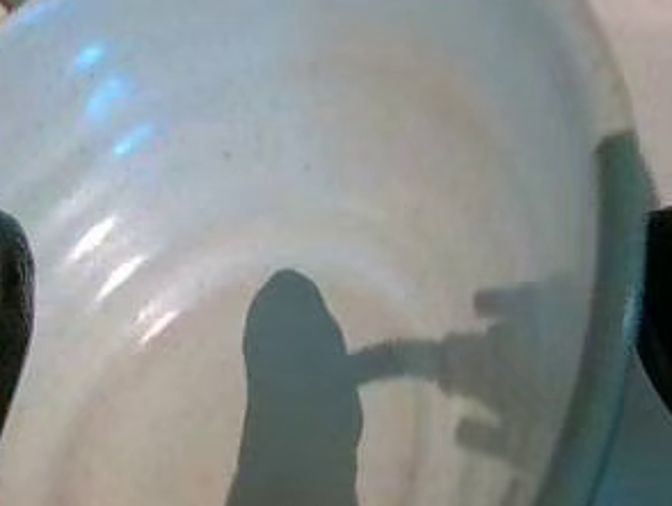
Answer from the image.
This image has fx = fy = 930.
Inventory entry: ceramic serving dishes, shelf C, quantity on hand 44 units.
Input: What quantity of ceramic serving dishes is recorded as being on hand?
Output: The recorded quantity on hand is 44 units.
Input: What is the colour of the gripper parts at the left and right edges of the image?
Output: Black
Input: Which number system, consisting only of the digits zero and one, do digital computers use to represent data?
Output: The binary system
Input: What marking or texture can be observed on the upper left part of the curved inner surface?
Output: Several short, bright streaks of reflected light, some of them bluish, appear there.
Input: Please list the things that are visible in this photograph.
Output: A pale, glossy bowl-like vessel, dark shadows cast across it, and a black gripper finger at each side are visible.
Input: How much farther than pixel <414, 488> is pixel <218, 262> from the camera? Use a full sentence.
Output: Along the optical axis, pixel <218, 262> is offset behind pixel <414, 488> by 39 mm.
